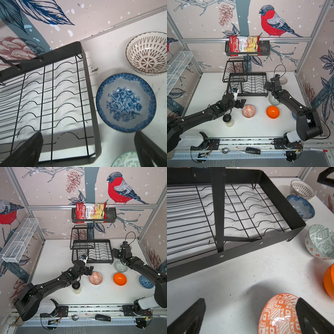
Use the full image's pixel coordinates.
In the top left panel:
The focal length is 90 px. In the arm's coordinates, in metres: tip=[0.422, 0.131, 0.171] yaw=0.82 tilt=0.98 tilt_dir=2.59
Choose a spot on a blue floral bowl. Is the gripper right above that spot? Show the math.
Blue floral bowl: pixel (126, 102)
Spot straight below the gripper: (105, 135)
Error right in the image ≈ 0.059 m
Error up in the image ≈ 0.067 m
Image right, in the arm's axes = (cos(yaw), sin(yaw)) = (cos(0.82), sin(0.82)) = (0.682, 0.731)
Image up, in the arm's axes = (-sin(yaw), cos(yaw)) = (-0.731, 0.682)
Move = error right * image right + error up * image up = 0.059 * (0.682, 0.731) + 0.067 * (-0.731, 0.682) = (-0.009, 0.089) m
Target = tip + move = (0.422, 0.131) + (-0.009, 0.089) = (0.413, 0.220) m
Distance to move = sqrt((-0.009)^2 + 0.089^2) = 0.089 m
Lined up (within 0.02 m)? 0.089 >= 0.02, so no
